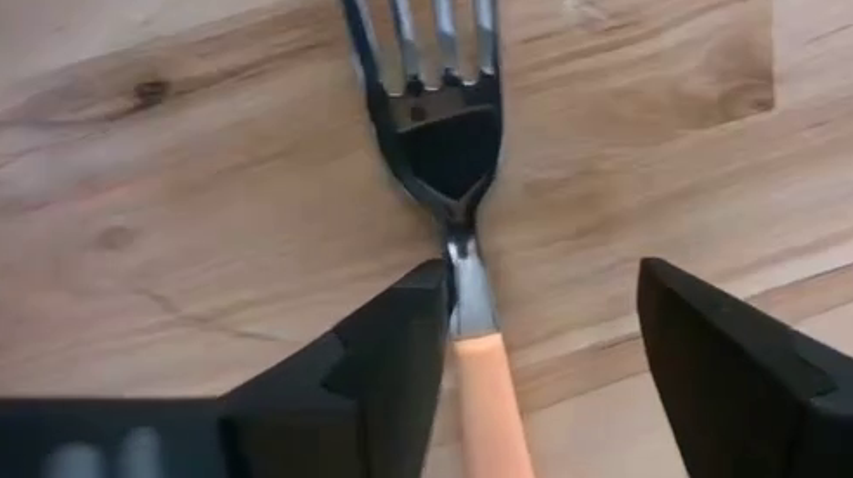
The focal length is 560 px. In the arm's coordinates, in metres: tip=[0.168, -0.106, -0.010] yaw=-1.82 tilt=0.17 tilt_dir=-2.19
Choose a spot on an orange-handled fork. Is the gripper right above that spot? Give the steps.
Orange-handled fork: at (437, 123)
Spot straight below the gripper: (533, 247)
Error right in the picture ≈ -0.020 m
Error up in the picture ≈ 0.031 m
Picture right, in the arm's axes = (cos(yaw), sin(yaw)) = (cos(-1.82), sin(-1.82)) = (-0.247, -0.969)
Picture up, in the arm's axes = (-sin(yaw), cos(yaw)) = (0.969, -0.247)
Move = error right * picture right + error up * picture up = -0.020 * (-0.247, -0.969) + 0.031 * (0.969, -0.247) = (0.035, 0.012) m
Goal = tip + move = (0.168, -0.106) + (0.035, 0.012) = (0.203, -0.094) m
Distance to move = sqrt(0.035^2 + 0.012^2) = 0.037 m
Lined up (within 0.02 m)? 0.037 >= 0.02, so no
